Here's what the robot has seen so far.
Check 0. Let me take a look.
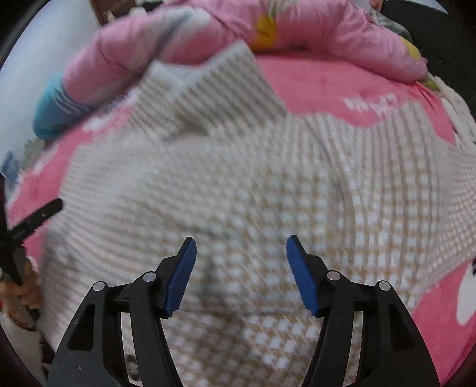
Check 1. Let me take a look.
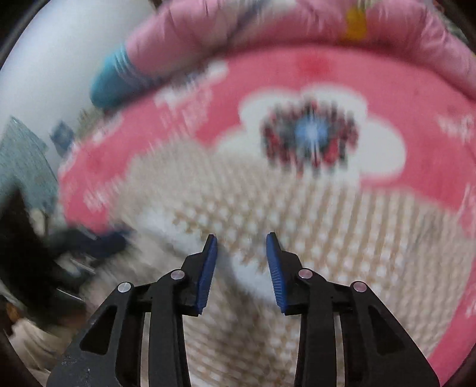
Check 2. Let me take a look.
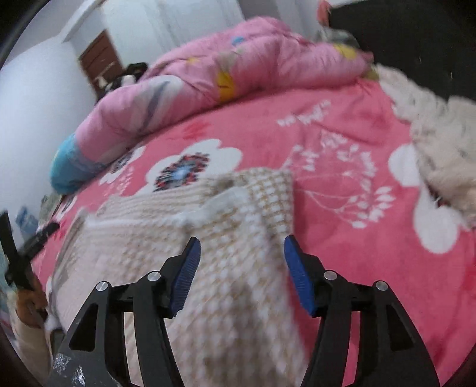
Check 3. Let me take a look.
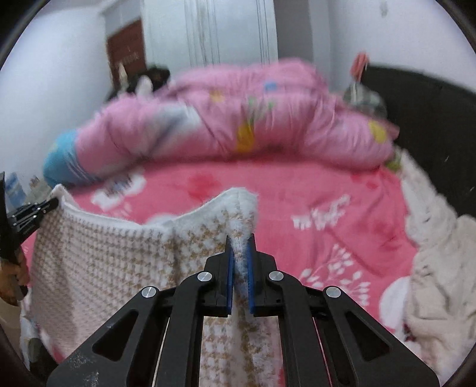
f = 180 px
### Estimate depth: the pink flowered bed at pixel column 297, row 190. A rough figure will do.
45 cm

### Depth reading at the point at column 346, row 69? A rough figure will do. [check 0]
29 cm

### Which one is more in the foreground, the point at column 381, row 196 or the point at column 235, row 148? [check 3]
the point at column 381, row 196

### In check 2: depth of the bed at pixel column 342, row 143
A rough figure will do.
27 cm

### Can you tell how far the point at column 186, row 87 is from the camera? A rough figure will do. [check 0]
18 cm

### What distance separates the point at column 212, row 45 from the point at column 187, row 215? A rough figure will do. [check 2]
76 cm

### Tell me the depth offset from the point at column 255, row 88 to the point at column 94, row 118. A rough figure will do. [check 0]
24 cm

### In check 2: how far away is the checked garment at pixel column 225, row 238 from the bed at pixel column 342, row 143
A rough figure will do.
25 cm

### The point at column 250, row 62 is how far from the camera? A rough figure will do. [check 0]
15 cm

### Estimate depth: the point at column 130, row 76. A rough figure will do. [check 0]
41 cm

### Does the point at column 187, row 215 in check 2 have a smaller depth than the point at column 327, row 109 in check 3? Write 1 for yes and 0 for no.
1

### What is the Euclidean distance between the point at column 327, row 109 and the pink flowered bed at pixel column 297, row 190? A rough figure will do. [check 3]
32 cm

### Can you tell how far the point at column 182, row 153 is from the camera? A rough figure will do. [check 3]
60 cm

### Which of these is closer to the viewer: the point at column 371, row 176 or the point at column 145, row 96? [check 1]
the point at column 371, row 176

